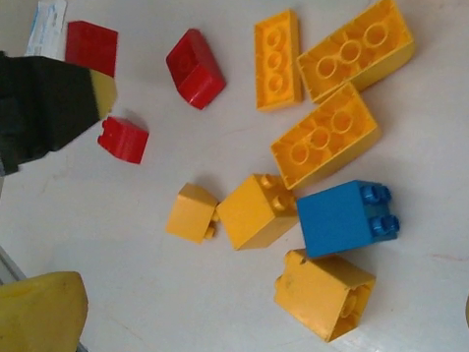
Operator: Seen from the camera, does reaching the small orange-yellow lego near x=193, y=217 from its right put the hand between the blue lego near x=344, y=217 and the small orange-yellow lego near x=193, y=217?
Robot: yes
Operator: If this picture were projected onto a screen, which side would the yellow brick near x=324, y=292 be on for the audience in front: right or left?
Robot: right
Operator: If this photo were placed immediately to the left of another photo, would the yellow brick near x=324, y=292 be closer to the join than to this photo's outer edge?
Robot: yes
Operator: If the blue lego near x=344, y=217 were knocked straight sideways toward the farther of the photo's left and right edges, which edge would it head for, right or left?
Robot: left
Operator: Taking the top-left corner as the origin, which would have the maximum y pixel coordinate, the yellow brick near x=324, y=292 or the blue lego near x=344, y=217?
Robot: the yellow brick
